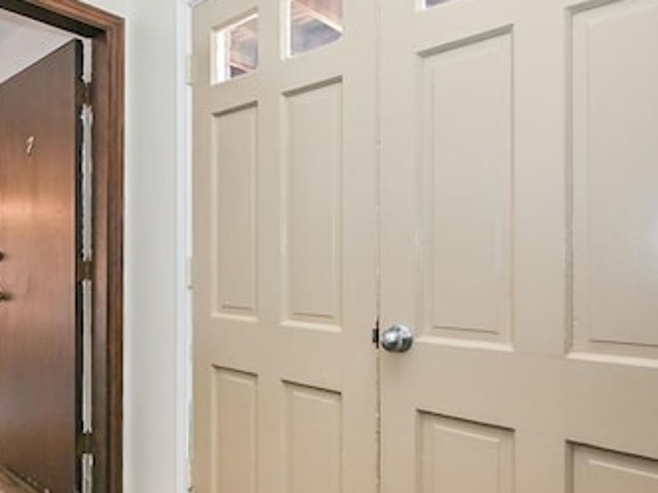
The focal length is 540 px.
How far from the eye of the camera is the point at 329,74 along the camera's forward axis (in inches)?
63.1

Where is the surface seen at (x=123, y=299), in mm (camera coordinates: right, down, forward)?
(-878, 228, 2214)

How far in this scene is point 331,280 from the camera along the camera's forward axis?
1.61 metres

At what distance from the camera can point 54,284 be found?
2.37 metres

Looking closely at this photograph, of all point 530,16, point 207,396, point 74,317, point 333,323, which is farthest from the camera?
point 74,317

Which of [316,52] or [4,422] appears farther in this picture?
[4,422]

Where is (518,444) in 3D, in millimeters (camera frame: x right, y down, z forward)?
(417, 449, 1289)

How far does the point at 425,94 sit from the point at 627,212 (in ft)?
1.77

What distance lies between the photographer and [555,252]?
49.2 inches

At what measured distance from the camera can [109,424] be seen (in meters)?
2.18

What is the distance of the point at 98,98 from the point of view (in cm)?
222

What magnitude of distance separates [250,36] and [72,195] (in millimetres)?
1070

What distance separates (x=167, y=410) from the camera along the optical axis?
6.78ft

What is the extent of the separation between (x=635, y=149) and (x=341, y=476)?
1098mm

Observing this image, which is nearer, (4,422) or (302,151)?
(302,151)

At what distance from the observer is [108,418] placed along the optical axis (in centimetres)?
218

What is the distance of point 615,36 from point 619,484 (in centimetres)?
91

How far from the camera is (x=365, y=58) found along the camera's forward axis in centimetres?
153

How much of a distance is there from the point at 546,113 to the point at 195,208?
1.22m

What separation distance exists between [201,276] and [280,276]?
40 cm

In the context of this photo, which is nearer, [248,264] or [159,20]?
[248,264]

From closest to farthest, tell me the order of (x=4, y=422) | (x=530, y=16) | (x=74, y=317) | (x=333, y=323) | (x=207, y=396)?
1. (x=530, y=16)
2. (x=333, y=323)
3. (x=207, y=396)
4. (x=74, y=317)
5. (x=4, y=422)

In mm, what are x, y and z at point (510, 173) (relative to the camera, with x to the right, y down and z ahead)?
(402, -166, 1309)
